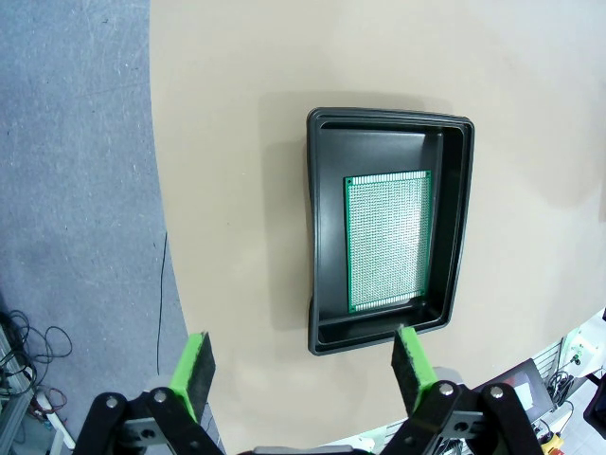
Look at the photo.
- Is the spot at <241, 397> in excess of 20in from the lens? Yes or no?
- no
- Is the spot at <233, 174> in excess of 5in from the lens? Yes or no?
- yes
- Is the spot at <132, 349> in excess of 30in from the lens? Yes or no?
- yes
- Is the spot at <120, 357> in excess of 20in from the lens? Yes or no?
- yes
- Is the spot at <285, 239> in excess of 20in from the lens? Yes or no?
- no
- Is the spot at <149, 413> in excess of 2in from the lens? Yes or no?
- yes
